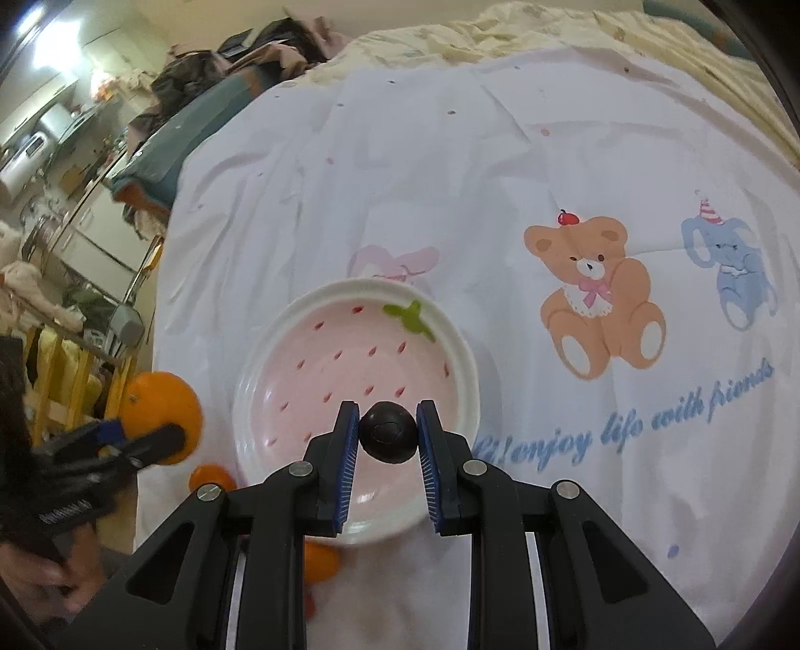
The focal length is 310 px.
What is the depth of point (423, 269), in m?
0.25
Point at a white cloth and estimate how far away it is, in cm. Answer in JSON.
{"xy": [398, 161], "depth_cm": 32.0}
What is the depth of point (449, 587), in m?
0.14
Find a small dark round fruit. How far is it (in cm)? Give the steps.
Location: (387, 427)
Endpoints: (388, 401), (388, 463)
Size in the image = 463 - 401 = 62 px
Physical size ≈ 2.3 cm
Distance = focal length * physical size / size in the image = 310 * 2.3 / 62 = 11.5 cm
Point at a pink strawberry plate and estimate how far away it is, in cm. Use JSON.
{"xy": [365, 341], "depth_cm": 24.8}
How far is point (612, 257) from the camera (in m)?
0.19
